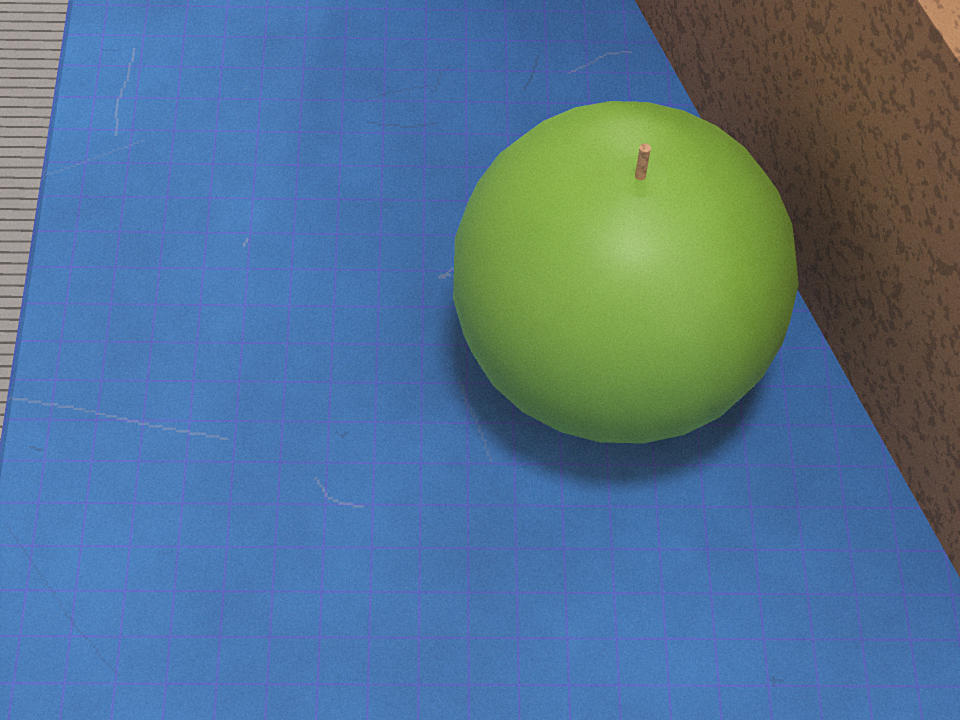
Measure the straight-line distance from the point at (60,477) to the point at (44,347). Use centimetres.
Approximately 3.9 cm
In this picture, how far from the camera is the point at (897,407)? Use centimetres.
Approximately 44.0 cm
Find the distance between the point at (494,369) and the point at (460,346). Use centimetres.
Approximately 4.8 cm
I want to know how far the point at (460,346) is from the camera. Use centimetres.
Approximately 46.6 cm
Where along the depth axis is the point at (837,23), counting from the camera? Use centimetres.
Approximately 41.0 cm
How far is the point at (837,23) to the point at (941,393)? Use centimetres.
Approximately 9.0 cm
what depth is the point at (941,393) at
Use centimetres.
Approximately 41.5 cm
